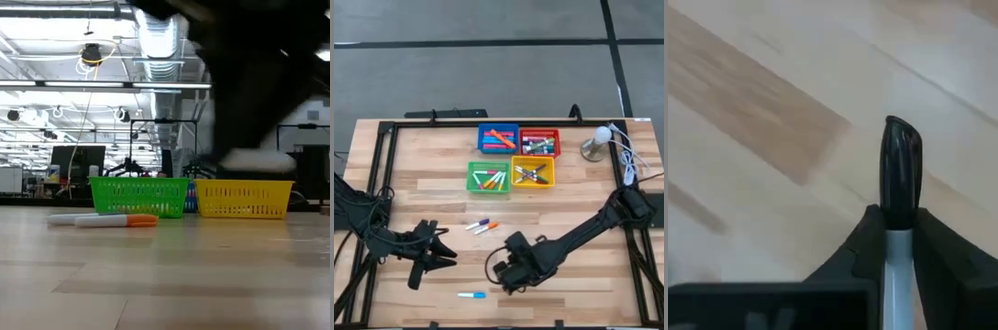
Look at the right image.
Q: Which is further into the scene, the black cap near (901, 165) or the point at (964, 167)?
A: The point at (964, 167), I'd say.
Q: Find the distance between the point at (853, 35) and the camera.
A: About 169 mm from the camera.
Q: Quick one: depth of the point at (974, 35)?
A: That's 154 mm.
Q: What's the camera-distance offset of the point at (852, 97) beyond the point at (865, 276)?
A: Just about 108 mm.
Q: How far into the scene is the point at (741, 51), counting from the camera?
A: Around 185 mm.
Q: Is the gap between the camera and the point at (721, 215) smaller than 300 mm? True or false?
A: True
